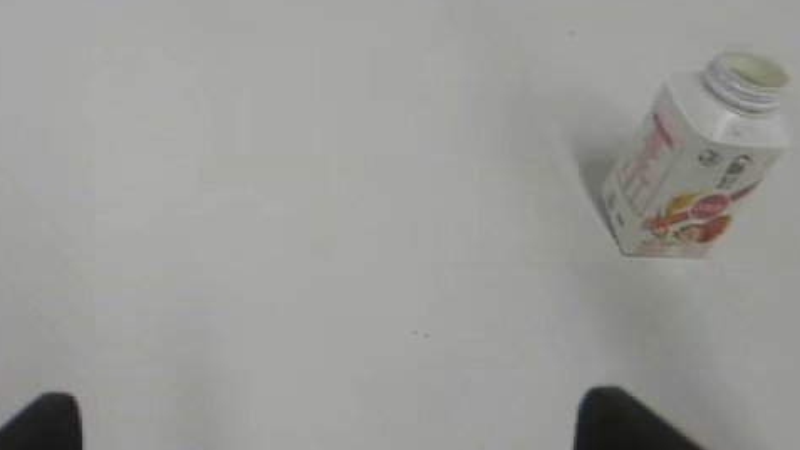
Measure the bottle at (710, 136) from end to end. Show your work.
Real size ≈ 12.7 cm
Opposite edges: (629, 254), (766, 57)
Apparent size = √((766 - 629)² + (254 - 57)²) = 240 px
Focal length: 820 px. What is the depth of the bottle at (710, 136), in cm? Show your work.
Depth = focal length × real size / apparent size = 820 × 12.7 / 240 = 43.4 cm
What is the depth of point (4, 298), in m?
0.40
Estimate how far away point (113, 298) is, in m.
0.41
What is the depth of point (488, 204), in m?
0.50
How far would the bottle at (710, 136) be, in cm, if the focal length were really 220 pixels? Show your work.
Depth = focal length × real size / apparent size = 220 × 12.7 / 240 = 11.6 cm
